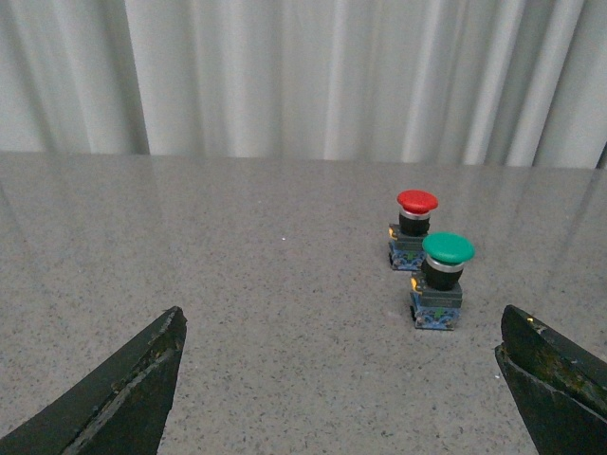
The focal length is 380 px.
<question>how far in front of the tool tip is the red button located at (415, 201), along the approach
Answer in m. Number only.</question>
<answer>0.242</answer>
<question>What distance along the pointing axis separates the jaws from the green-capped button located at (446, 246), in m? Number only.</question>
<answer>0.153</answer>
<question>How much do the fingers need to go left or right to get in line with the green-capped button located at (446, 246), in m? Number only. Positive means left.</question>
<answer>-0.094</answer>
<question>The red button located at (415, 201) on the left side of the tool? Answer yes or no.</question>
<answer>No</answer>
